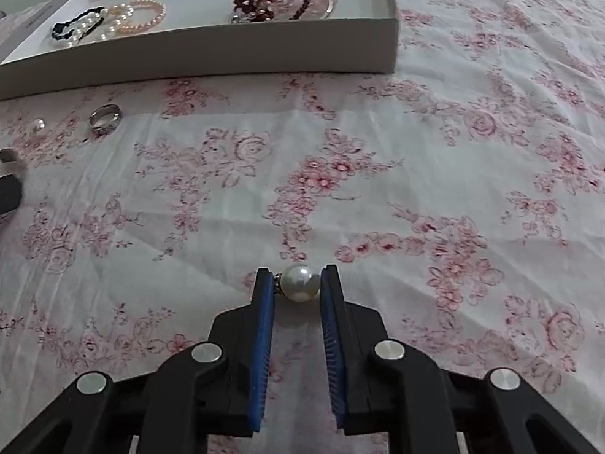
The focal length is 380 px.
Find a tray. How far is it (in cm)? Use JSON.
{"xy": [197, 41], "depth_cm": 19.5}
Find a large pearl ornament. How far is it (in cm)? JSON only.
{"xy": [299, 282], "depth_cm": 12.2}
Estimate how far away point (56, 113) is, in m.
0.217
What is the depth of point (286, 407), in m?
0.103
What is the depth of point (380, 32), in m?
0.182
